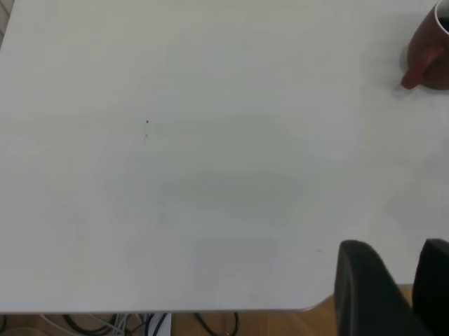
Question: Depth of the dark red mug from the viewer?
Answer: 49.5 centimeters

